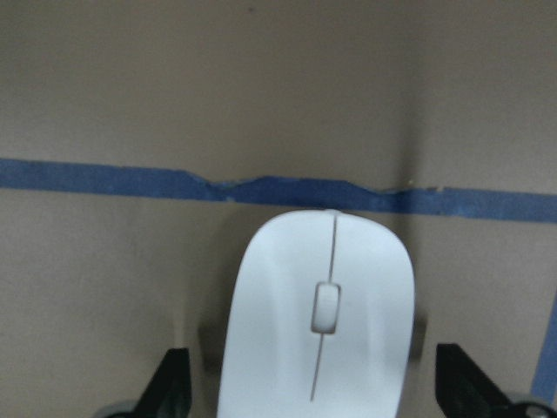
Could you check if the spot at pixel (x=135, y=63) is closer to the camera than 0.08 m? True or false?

False.

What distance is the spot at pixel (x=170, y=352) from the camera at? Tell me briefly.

About 0.140 m.

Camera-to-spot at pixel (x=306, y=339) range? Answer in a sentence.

The depth is 0.121 m.

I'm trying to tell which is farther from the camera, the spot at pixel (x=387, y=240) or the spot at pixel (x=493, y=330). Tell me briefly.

Looks like the spot at pixel (x=493, y=330).

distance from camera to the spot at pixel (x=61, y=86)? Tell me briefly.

0.129 m from the camera.

